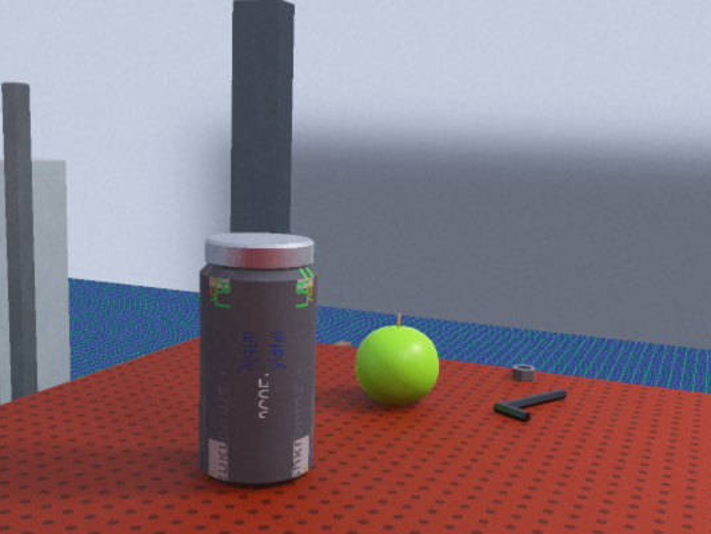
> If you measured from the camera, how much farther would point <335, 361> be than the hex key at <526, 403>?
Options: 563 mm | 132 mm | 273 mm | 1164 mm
132 mm
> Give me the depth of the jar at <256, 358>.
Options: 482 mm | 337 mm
482 mm
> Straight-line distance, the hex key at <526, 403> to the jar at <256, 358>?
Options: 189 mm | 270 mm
270 mm
